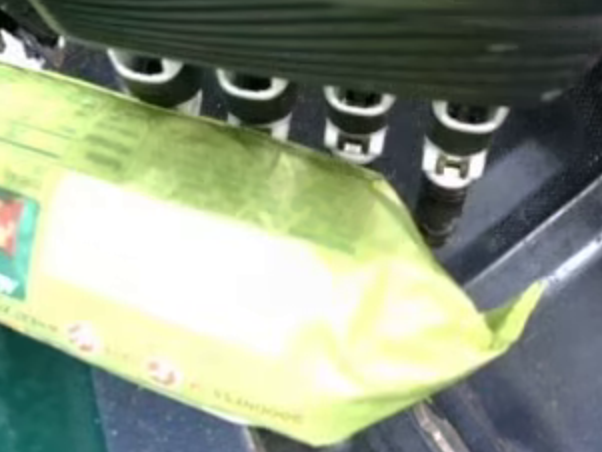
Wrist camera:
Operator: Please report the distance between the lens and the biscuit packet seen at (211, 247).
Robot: Close to 12.5 cm.
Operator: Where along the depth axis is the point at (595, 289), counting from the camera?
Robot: Its depth is about 44.6 cm.
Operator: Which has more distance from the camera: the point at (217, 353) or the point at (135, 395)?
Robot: The point at (135, 395) is more distant.
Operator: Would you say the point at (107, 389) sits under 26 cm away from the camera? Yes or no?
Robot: yes
